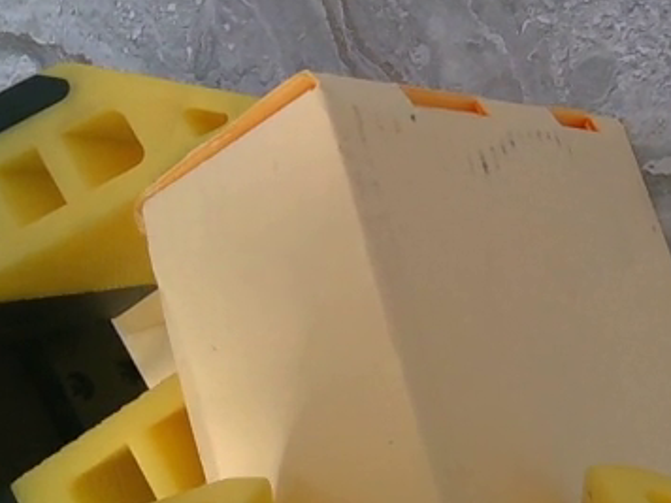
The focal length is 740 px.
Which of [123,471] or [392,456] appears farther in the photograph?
[123,471]

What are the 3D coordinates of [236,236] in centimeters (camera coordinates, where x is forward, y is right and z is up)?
(9.7, -1.3, 0.2)

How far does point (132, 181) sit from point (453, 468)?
0.06 metres

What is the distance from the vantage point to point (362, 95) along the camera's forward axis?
0.301 ft

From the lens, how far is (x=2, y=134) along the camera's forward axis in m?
0.12

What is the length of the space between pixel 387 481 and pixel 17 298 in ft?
0.24

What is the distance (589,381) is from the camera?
0.364 feet

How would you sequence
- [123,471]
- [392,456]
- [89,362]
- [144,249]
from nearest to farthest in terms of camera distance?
[392,456] → [123,471] → [144,249] → [89,362]

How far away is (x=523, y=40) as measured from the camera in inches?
6.93

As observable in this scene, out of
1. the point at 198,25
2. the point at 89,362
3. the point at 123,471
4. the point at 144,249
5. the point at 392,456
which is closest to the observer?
the point at 392,456

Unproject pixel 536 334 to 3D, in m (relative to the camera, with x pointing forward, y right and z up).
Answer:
(0.104, 0.029, -0.012)

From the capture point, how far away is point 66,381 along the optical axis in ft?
0.51

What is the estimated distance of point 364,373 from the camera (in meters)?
0.09

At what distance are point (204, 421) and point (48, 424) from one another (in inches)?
2.38

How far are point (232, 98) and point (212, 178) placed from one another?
2.5 cm

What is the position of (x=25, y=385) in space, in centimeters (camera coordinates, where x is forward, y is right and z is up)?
(15.1, -6.0, -2.6)

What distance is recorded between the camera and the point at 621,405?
11.6 centimetres

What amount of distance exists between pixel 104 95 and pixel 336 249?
5.3 centimetres

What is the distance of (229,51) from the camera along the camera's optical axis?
0.25 meters

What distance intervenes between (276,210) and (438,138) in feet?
0.08

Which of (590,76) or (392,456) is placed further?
(590,76)

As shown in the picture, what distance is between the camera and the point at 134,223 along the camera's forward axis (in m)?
0.12

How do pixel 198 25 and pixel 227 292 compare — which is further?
pixel 198 25
